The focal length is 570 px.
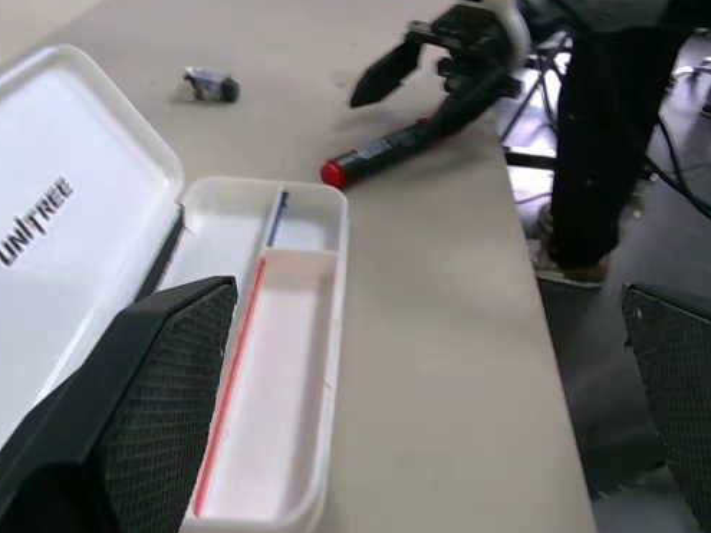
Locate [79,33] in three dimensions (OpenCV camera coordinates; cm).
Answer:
(-23.8, -20.2, 50.3)

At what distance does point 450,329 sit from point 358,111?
227mm

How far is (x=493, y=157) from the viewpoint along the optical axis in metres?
0.390

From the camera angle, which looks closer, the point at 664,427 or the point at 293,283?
the point at 664,427

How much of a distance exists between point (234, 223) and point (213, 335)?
0.219 m

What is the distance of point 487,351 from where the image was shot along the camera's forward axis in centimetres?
25.2

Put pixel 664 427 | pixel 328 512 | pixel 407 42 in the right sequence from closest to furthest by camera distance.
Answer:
pixel 664 427 < pixel 328 512 < pixel 407 42

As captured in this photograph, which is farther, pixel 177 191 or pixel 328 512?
pixel 177 191

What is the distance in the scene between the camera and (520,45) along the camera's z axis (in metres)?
0.346

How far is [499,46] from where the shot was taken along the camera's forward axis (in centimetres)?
34.9

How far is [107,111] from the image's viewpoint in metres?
0.260

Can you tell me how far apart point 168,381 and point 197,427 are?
0.014 metres

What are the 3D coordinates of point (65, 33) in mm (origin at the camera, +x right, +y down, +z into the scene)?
(-249, -201, 501)

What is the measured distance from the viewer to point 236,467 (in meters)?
0.198

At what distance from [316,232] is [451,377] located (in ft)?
0.349

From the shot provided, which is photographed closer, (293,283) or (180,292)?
(180,292)

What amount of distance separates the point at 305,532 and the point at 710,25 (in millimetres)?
390

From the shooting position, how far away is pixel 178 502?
7.6cm

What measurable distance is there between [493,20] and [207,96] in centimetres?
20.6

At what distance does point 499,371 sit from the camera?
24.4 centimetres

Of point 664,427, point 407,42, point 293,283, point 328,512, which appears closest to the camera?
point 664,427

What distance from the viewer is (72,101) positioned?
0.244 metres

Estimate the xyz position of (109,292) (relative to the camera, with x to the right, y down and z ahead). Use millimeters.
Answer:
(-99, 10, 236)
